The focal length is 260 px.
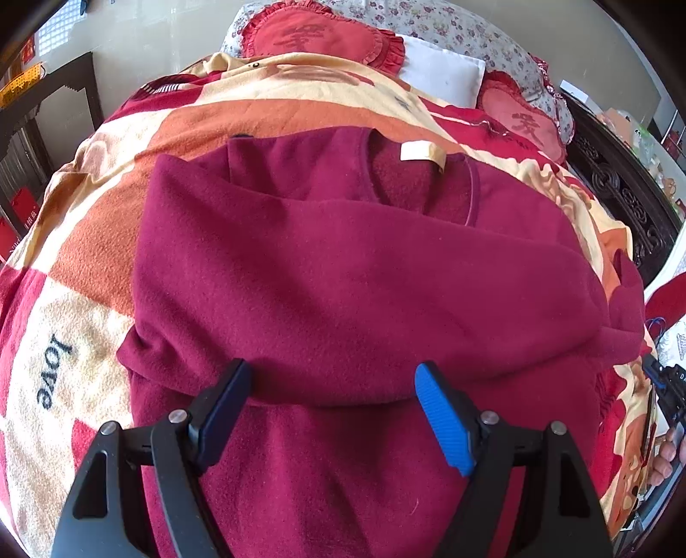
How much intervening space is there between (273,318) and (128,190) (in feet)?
0.614

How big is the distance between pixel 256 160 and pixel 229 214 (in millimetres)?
61

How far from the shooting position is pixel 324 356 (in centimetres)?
11.9

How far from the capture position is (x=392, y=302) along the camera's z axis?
142 millimetres

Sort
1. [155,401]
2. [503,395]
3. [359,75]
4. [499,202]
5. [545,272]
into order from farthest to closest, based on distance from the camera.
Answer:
1. [359,75]
2. [499,202]
3. [545,272]
4. [503,395]
5. [155,401]

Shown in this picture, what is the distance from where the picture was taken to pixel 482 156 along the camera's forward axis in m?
0.229

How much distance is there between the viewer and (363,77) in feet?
0.957

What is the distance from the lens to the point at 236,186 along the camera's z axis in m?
0.168

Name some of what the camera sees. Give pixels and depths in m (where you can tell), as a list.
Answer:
- beige label (422,153): 0.179 m
- white pillow (441,74)

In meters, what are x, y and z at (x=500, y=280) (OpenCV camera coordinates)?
(0.122, -0.009, 0.161)

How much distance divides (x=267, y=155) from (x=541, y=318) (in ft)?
0.813

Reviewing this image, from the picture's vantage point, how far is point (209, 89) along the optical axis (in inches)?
9.79

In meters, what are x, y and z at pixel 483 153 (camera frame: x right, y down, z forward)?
(0.176, -0.161, 0.236)

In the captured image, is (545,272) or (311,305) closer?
(311,305)

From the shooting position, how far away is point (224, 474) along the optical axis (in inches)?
3.91

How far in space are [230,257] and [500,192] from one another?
0.228m

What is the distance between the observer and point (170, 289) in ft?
0.395

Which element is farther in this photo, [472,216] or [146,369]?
[472,216]
